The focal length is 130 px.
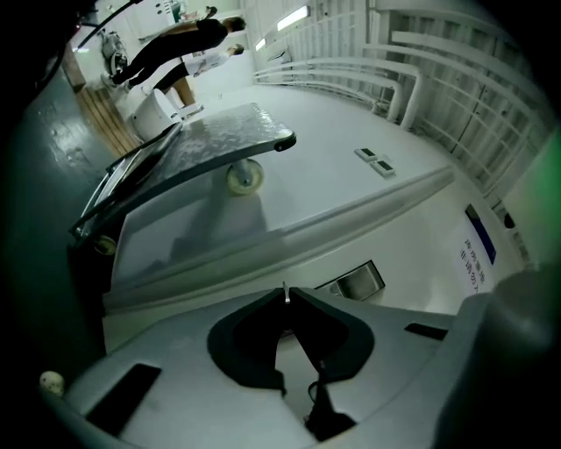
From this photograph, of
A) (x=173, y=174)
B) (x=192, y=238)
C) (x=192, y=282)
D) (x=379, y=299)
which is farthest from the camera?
(x=192, y=238)

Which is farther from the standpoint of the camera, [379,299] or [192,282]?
[192,282]

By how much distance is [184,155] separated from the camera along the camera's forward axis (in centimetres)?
30.9

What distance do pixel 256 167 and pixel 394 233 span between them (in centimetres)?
43.8

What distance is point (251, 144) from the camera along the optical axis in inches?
11.38

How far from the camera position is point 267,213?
1.324 ft

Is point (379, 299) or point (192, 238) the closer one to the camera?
point (379, 299)

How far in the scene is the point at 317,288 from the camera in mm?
248

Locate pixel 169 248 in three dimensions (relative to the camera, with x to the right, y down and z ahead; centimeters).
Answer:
(-38.8, 8.8, 37.0)

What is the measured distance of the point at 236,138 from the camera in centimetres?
31.6

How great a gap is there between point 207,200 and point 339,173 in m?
0.519

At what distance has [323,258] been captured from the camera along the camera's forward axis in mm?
286

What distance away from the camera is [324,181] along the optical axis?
0.448 metres

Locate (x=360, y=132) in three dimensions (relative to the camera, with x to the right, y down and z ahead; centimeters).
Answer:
(47.3, -54.8, 64.6)

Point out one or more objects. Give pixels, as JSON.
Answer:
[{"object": "key", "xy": [287, 295]}]

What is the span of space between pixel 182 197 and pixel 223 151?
379 mm

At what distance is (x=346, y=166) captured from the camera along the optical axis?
1.584 ft

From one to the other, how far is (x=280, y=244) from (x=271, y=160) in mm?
395
